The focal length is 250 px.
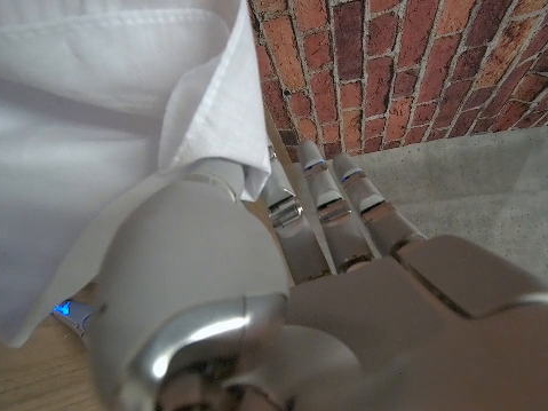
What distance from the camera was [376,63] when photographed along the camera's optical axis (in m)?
0.601

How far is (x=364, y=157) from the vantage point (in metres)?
0.956

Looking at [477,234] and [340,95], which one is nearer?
[340,95]

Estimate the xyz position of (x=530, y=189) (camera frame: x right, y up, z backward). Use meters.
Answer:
(0.850, 0.048, -0.836)

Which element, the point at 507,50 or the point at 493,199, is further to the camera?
the point at 493,199

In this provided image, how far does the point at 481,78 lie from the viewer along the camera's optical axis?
654 mm

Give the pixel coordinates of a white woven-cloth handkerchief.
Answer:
(53, 126)

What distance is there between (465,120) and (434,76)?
267 mm

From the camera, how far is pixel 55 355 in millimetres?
191

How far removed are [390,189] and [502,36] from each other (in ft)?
1.662

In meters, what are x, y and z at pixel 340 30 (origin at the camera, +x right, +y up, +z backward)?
(0.137, 0.330, -0.531)

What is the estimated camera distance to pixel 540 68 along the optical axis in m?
0.634

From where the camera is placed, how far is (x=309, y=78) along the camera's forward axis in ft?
2.111

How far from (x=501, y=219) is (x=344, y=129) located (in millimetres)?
592

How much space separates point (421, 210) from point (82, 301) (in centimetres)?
99.5

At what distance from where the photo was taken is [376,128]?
81.7 cm

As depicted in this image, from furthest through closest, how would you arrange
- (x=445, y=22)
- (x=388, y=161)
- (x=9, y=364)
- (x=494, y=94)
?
1. (x=388, y=161)
2. (x=494, y=94)
3. (x=445, y=22)
4. (x=9, y=364)

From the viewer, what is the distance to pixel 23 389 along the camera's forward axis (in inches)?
6.78
